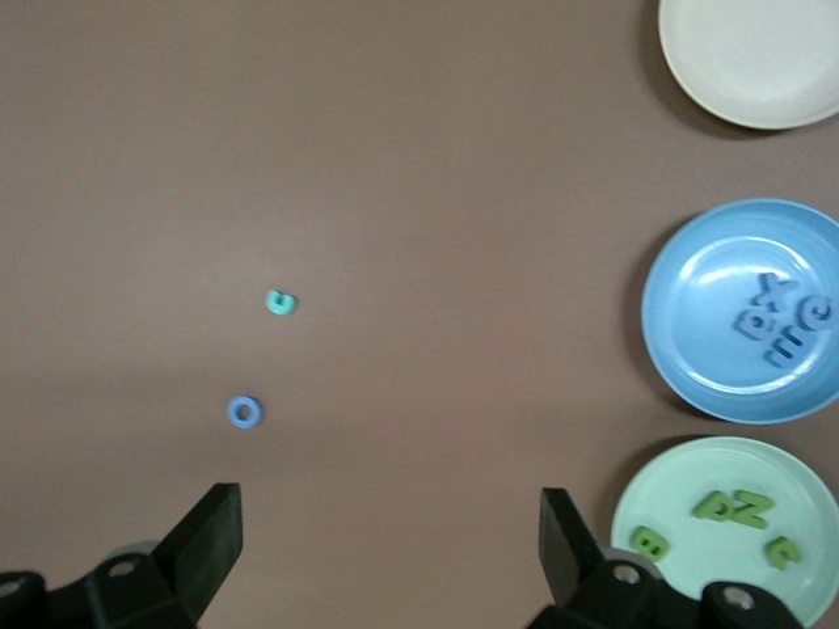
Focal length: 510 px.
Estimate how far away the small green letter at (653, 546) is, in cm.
48.3
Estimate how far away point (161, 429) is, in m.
0.535
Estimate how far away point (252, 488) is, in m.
0.526
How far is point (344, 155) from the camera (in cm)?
49.9
